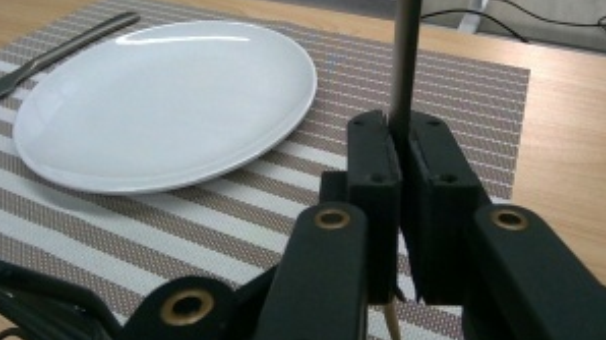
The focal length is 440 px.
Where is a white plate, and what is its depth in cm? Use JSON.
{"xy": [177, 98], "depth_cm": 33.0}
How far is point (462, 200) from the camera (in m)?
0.076
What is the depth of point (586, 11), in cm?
183.4
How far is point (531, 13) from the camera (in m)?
1.827
